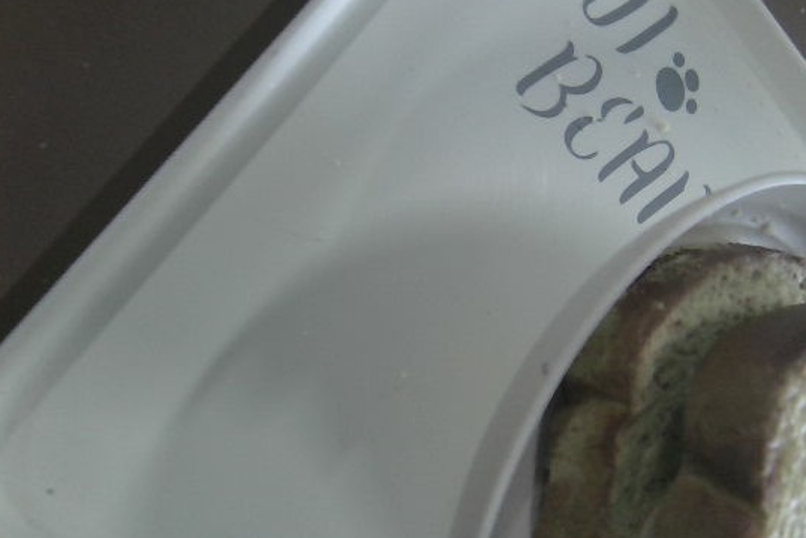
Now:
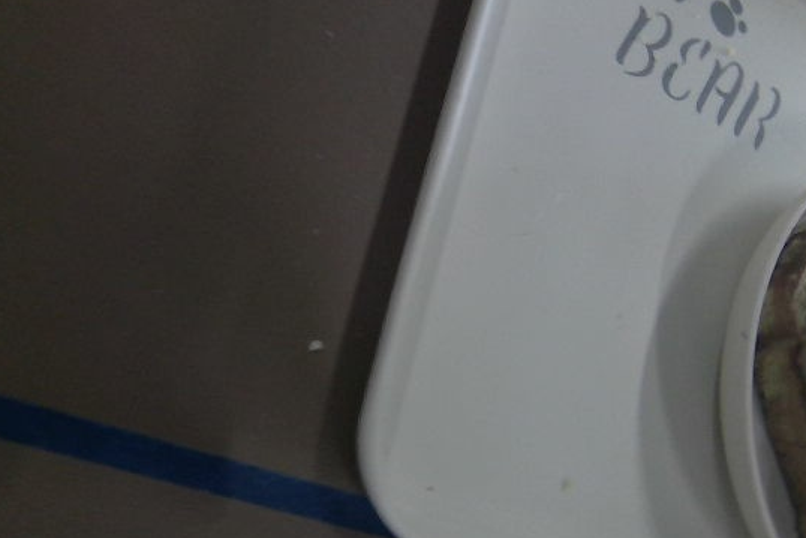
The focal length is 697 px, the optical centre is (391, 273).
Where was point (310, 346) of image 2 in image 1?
out of view
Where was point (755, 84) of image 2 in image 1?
[685, 174]
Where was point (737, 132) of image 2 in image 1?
[642, 219]
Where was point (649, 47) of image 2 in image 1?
[564, 88]
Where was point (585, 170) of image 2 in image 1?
[429, 195]
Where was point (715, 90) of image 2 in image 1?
[630, 163]
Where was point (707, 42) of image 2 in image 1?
[640, 108]
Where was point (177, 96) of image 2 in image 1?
out of view
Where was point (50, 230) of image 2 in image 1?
out of view
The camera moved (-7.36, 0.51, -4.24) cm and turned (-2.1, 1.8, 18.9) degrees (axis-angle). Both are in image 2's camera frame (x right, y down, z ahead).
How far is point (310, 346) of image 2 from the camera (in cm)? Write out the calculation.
Match in image 1: out of view, so can't triangulate
Estimated depth ≈ 20.1 cm
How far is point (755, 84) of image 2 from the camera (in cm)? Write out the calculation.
Match in image 1: (685, 174)
Lens distortion: small
Without the rotation = (685, 174) rotated by (2.1, -1.8, -18.9) degrees = (611, 63)
Shift in x = 611 − 755 = -144 px
Pixels from centre = 611 − 391 = 220 px
Depth = (focal length × move right − pixels from centre × move ahead) ÷ shift = (697 × (-7.36) − 220 × (-4.24)) ÷ (-144) = (-5129.92 − (-932.8)) ÷ (-144) = -4197.12 ÷ (-144) = 29.1 cm
